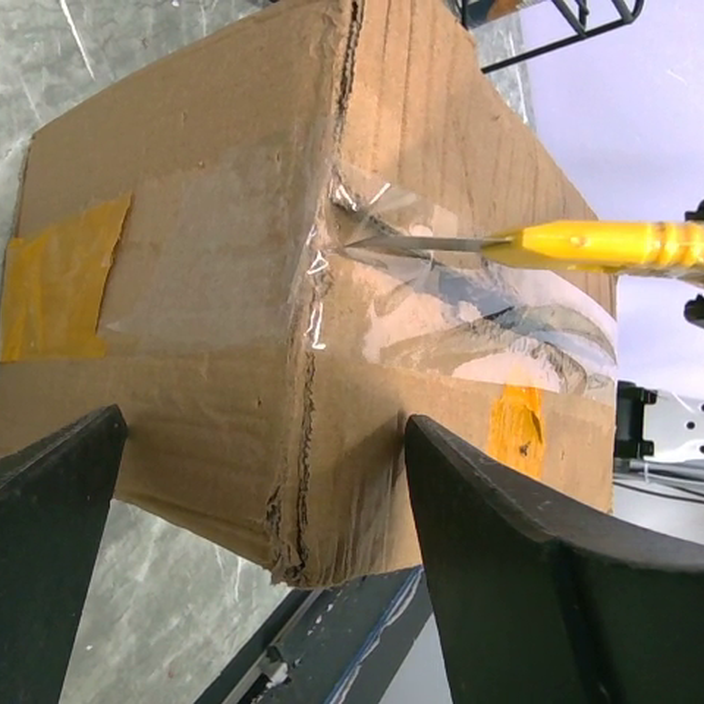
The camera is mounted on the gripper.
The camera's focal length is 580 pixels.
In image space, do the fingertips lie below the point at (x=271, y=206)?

Yes.

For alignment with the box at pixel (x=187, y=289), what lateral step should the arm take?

2.0 centimeters to the left or so.

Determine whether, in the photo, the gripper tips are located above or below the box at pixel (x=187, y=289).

In the photo, the gripper tips are below the box at pixel (x=187, y=289).

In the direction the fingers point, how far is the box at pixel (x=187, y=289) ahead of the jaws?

Approximately 2.7 centimeters.

